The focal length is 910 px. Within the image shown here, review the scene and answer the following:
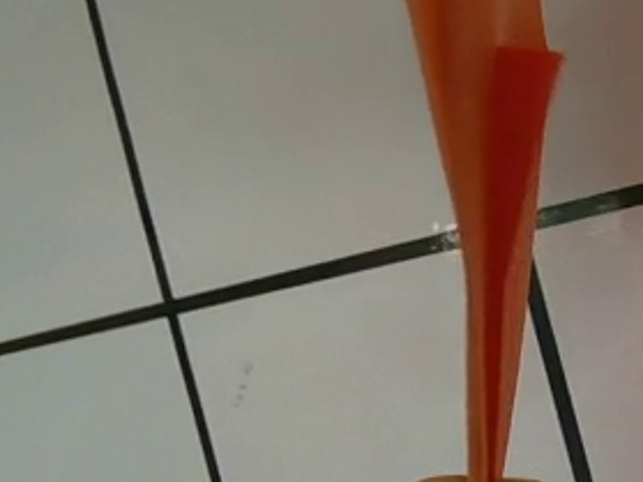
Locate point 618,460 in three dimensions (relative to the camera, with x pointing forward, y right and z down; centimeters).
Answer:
(17.5, 5.8, 4.3)

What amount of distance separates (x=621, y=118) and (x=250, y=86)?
0.09 metres

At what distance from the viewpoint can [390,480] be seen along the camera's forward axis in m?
0.21

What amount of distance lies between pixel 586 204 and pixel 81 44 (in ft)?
0.46

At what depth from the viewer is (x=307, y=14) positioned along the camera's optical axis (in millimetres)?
202

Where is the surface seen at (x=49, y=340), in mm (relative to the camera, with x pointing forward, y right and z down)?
(273, -75, 27)

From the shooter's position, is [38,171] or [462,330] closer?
[462,330]

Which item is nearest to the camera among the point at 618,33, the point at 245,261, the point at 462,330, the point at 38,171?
the point at 618,33

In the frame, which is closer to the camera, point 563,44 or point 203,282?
point 563,44

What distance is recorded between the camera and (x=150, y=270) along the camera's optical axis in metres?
0.24

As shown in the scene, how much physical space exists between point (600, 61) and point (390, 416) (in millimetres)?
91

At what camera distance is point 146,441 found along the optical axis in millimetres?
255

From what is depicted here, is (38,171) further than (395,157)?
Yes

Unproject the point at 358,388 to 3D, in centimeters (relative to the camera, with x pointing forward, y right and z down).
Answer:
(21.0, 0.9, 3.3)

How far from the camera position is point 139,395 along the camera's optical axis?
25.4cm

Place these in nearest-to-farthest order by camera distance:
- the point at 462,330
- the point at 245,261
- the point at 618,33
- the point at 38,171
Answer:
the point at 618,33 < the point at 462,330 < the point at 245,261 < the point at 38,171

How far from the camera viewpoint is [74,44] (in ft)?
0.81

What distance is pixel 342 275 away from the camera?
0.21 meters

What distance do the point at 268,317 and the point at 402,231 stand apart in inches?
1.74

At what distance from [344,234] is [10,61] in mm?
117

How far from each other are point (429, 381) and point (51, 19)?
139mm

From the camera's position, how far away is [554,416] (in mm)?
182

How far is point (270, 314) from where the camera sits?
222 millimetres
